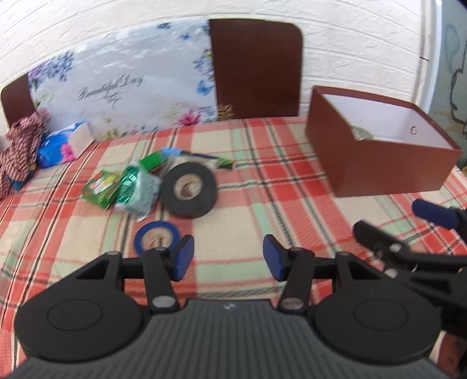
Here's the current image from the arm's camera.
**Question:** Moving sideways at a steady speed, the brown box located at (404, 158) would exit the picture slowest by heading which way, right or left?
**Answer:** Left.

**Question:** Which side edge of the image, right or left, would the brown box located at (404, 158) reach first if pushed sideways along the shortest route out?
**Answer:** Right.

